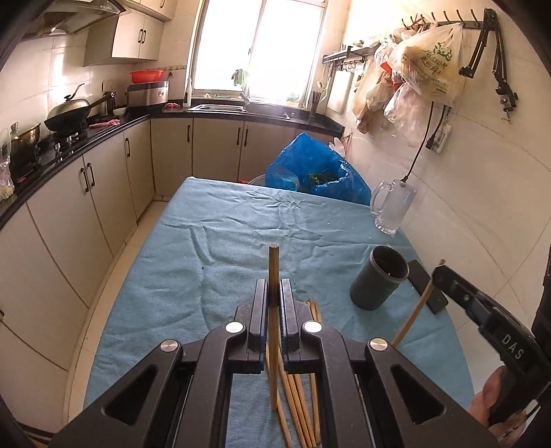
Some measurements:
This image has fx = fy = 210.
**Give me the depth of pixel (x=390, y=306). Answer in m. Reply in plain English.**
Along the camera's viewing axis, pixel (x=390, y=306) is 0.37 metres out.

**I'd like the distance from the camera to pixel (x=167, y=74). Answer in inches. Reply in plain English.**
Along the camera's viewing axis, pixel (x=167, y=74) is 55 inches out.

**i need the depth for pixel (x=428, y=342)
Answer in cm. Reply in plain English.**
Pixel (x=428, y=342) lies at roughly 30 centimetres from the camera.

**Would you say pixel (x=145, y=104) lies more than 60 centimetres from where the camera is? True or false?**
true

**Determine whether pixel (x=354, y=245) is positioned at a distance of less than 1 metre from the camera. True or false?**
true

